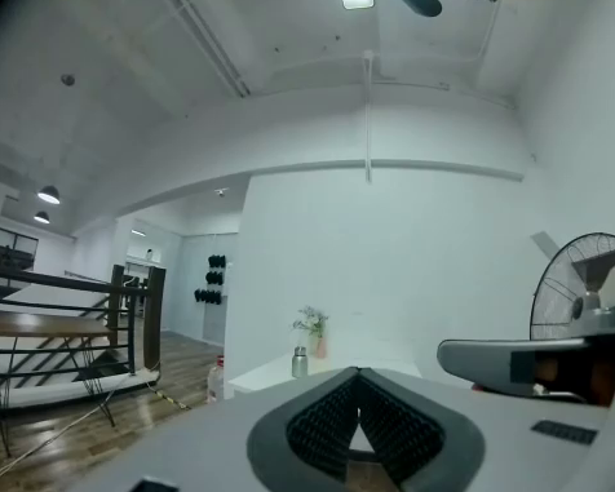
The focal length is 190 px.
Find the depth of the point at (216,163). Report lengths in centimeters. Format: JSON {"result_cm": 197.6}
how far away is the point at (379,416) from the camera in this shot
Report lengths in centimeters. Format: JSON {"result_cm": 6.8}
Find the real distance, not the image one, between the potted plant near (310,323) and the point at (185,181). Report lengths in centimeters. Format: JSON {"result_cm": 210.4}
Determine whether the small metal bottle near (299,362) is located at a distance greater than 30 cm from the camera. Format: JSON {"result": true}
